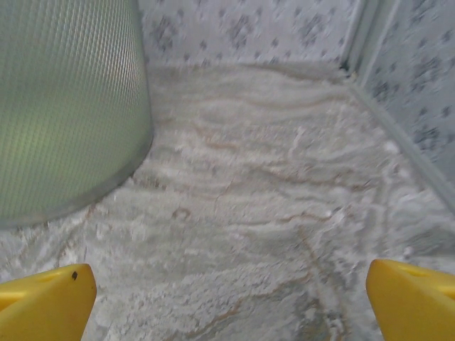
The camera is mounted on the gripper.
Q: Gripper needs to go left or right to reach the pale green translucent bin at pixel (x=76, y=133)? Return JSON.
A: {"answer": "left"}
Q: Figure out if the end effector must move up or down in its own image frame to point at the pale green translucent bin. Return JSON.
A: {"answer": "up"}
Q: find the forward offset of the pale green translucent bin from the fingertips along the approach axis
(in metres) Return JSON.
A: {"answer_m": 0.108}
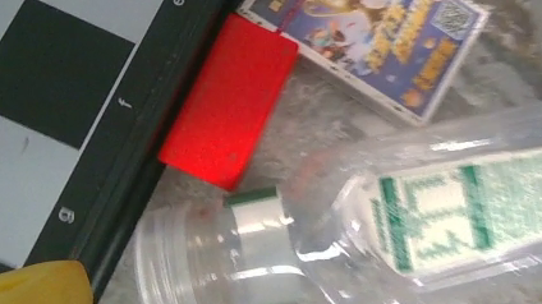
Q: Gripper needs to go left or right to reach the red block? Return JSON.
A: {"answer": "left"}
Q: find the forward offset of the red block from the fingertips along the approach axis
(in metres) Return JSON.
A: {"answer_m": 0.087}
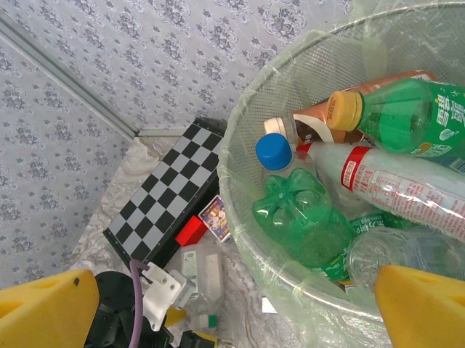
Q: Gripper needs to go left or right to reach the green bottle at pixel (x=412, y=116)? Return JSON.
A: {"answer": "right"}
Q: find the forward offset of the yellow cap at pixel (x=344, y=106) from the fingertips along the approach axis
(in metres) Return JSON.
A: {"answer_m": 0.147}
